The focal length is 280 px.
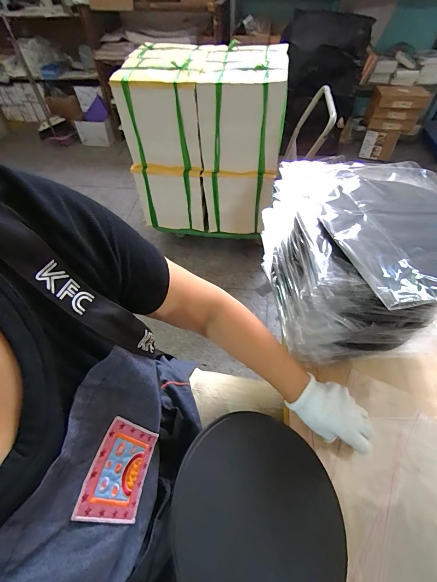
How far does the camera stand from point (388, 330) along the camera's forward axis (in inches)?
17.13

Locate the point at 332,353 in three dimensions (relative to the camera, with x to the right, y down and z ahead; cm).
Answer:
(19.6, 10.8, 48.7)

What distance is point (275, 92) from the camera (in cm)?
114.0

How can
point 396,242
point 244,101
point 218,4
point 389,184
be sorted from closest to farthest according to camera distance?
point 396,242 → point 389,184 → point 244,101 → point 218,4

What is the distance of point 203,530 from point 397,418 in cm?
37.7

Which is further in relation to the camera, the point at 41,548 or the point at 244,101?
the point at 244,101

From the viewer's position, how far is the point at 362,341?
0.456m

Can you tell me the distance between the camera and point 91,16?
2.048 meters

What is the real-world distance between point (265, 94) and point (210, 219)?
696 millimetres

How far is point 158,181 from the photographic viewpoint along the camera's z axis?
1557 mm

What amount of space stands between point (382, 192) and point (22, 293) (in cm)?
52.7

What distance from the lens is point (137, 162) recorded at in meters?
1.419

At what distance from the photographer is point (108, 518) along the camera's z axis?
0.258 m

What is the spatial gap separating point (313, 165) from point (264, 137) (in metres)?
0.892

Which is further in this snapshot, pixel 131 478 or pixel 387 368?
pixel 387 368

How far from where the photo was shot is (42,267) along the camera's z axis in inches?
8.30

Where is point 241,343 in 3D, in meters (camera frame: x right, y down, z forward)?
(0.035, 0.078, 0.425)

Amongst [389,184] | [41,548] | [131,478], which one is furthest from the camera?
[389,184]

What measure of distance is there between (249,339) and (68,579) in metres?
0.302

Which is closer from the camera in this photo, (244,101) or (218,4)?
(244,101)

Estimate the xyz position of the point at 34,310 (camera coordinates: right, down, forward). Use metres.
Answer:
(-0.133, 0.014, 0.205)

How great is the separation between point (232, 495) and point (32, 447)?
394 millimetres

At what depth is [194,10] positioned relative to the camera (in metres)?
1.944
